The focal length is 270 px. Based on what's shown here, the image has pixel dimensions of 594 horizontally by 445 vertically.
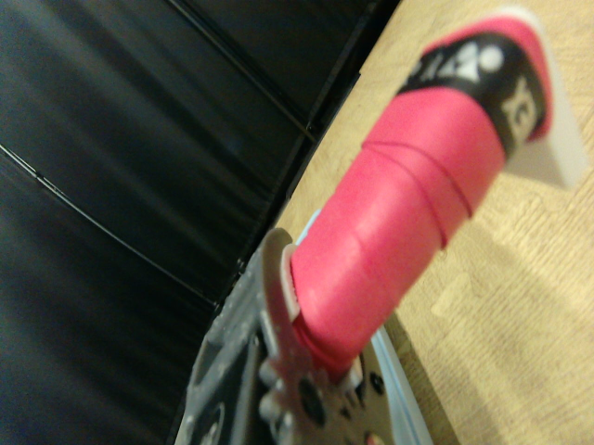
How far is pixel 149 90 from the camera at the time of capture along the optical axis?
0.57 meters

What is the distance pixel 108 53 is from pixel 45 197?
1.052 feet

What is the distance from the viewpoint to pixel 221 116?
0.60 m

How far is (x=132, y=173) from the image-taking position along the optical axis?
0.58 metres

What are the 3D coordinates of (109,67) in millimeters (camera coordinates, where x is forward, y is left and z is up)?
(551, 346, 259)

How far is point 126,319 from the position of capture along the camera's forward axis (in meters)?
0.59

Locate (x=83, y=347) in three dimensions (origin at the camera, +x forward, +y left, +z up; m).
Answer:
(0.572, 0.420, -0.322)

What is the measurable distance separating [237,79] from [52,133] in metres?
0.39

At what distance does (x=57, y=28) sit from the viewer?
530 millimetres

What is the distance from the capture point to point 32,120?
54.4cm

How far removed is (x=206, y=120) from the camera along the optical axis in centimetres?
59.6

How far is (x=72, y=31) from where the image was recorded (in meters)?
0.53

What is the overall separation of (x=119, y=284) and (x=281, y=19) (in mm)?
665

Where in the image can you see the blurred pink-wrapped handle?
(409, 196)

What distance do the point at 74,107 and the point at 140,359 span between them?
552mm
